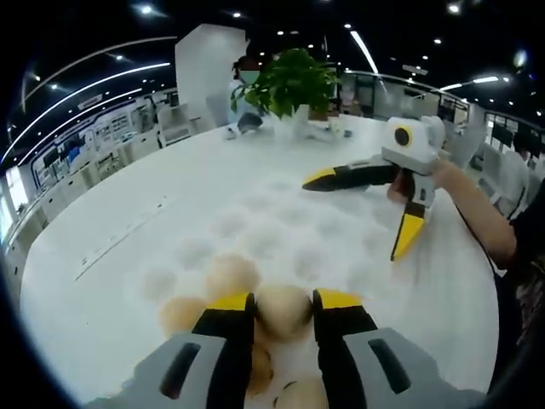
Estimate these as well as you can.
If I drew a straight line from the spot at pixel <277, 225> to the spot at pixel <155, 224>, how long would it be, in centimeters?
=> About 21.2 cm
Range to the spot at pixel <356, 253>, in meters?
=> About 0.158 m
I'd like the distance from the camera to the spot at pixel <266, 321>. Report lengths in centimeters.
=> About 9.4 cm
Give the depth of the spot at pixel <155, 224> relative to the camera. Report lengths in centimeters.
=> About 25.0 cm
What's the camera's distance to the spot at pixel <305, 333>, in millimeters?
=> About 95 mm
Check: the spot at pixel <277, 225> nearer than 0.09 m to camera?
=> No
